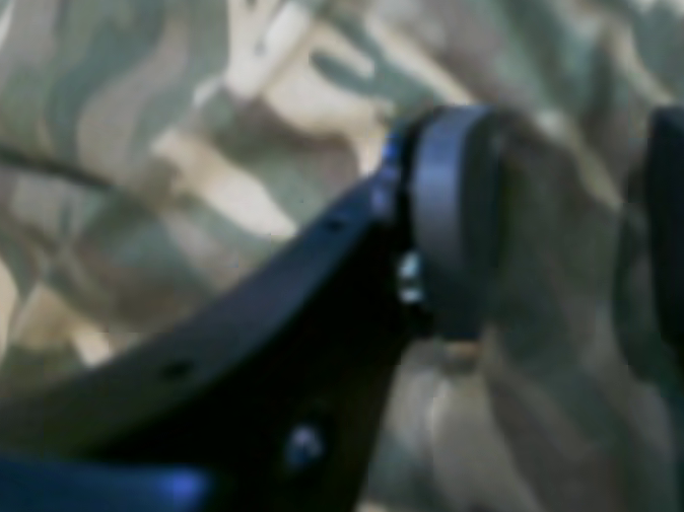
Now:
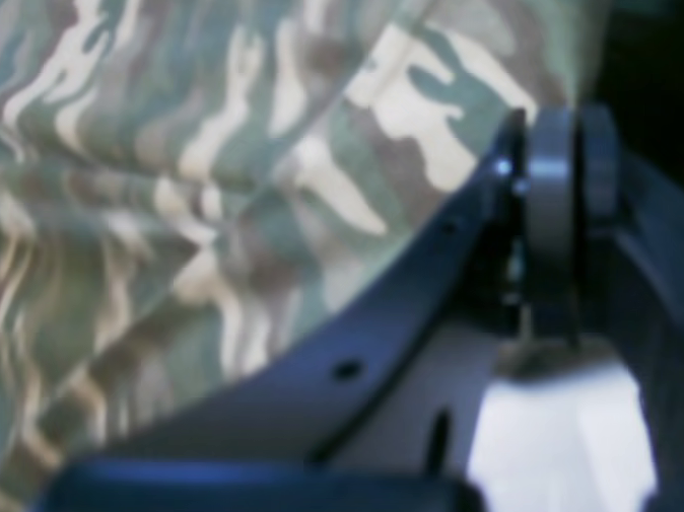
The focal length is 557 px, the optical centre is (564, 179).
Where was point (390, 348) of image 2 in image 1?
on the gripper
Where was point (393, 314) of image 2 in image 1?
on the gripper
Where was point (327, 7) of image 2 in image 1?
out of view
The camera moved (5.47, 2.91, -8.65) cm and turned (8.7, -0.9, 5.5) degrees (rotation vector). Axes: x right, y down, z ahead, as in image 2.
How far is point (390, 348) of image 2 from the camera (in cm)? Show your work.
Match in image 1: it moves with the camera, so can't triangulate
Depth by eye ≈ 6.2 cm
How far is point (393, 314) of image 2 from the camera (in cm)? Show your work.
Match in image 1: it moves with the camera, so can't triangulate
Depth by eye ≈ 6.7 cm
